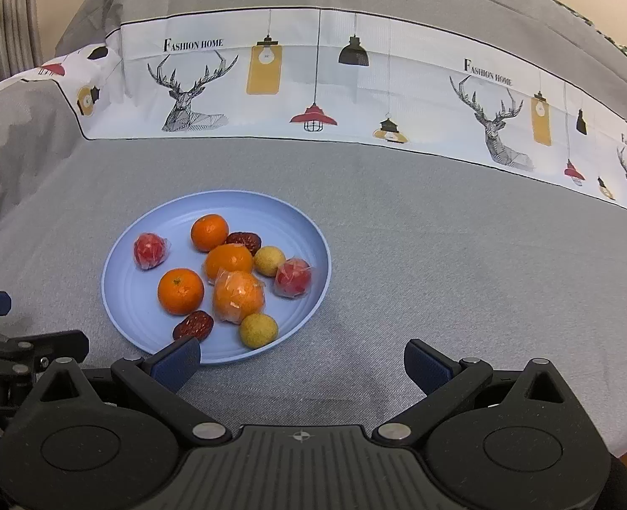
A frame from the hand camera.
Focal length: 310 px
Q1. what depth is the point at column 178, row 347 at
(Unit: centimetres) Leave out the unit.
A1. 11

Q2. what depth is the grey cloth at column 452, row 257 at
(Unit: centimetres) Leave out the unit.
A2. 31

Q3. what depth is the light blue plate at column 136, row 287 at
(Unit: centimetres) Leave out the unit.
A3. 25

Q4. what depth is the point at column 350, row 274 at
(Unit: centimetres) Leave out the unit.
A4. 29

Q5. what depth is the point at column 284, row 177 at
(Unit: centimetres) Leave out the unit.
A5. 40

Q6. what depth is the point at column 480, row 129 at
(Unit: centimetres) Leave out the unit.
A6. 54

